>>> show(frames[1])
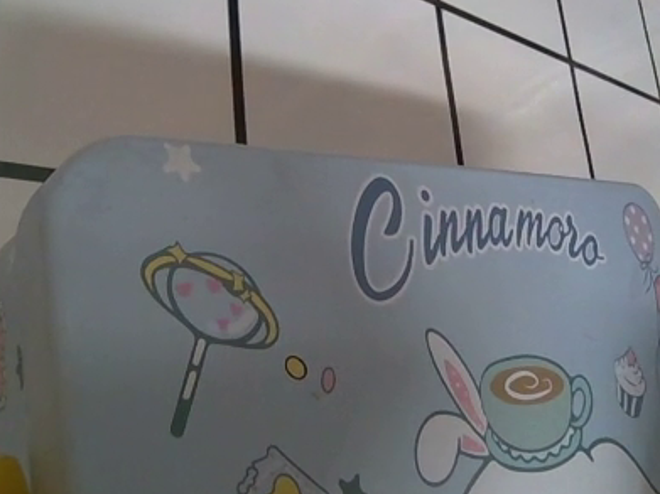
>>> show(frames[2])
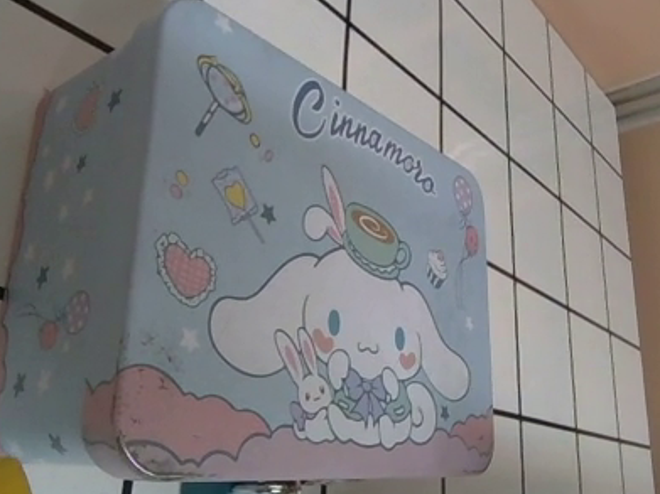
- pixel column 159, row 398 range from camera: 6.1 in
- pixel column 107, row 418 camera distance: 5.8 in
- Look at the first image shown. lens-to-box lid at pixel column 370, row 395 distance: 4.2 in
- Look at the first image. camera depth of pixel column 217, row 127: 7.7 in
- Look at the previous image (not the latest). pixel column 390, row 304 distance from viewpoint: 4.5 in
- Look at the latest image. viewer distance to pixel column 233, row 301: 7.0 in
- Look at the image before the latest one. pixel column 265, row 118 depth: 8.2 in
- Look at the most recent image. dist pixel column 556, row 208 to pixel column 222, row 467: 18.9 in
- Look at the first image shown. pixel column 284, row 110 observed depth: 8.4 in
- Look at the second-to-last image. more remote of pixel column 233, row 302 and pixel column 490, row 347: Pixel column 490, row 347
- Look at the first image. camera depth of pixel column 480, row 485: 4.6 in
